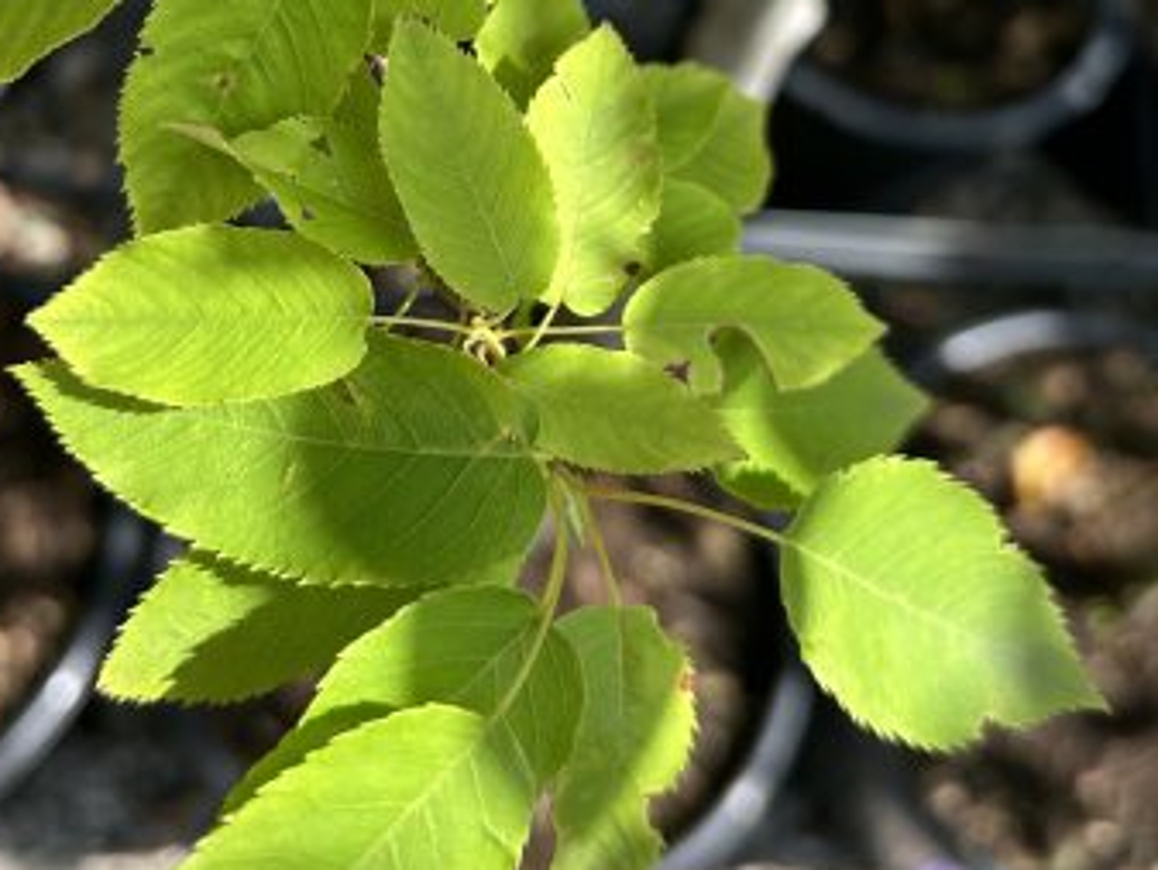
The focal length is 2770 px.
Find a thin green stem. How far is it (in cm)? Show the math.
Location: (544, 600)
Opposite edges: (506, 713), (558, 486)
Size in pixels = sqrt((558 - 506)^2 + (713 - 486)^2) = 233 px
Actual size ≈ 3.3 cm
Depth = focal length * actual size / size in pixels = 2770 * 3.3 / 233 = 39.2 cm
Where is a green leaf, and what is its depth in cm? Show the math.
Location: (324, 469)
Opposite edges: (63, 441), (544, 496)
Size in pixels = sqrt((544 - 63)^2 + (496 - 441)^2) = 484 px
Actual size ≈ 6.8 cm
Depth = focal length * actual size / size in pixels = 2770 * 6.8 / 484 = 38.9 cm
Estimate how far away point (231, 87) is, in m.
0.39
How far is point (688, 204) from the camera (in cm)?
42.6
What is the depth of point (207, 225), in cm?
38.9
